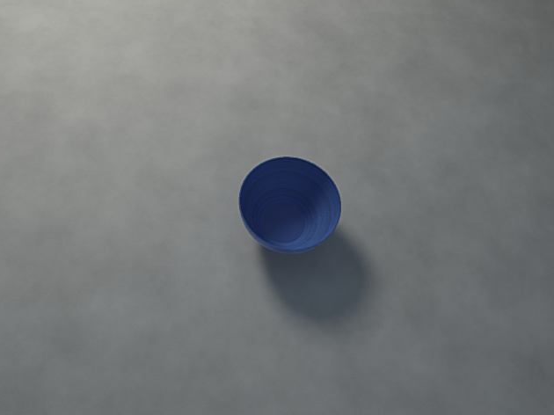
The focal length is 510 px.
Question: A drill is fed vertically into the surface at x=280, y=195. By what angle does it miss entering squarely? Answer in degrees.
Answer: Around 49°

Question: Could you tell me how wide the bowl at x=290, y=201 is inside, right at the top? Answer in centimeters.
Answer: Around 9 centimetres

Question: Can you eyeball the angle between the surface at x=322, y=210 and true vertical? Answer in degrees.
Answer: Around 31°

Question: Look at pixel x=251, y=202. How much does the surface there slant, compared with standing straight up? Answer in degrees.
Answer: Around 33°

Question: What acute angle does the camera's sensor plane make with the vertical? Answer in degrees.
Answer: Around 64°

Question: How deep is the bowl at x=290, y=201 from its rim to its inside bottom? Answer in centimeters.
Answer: Around 5 centimetres

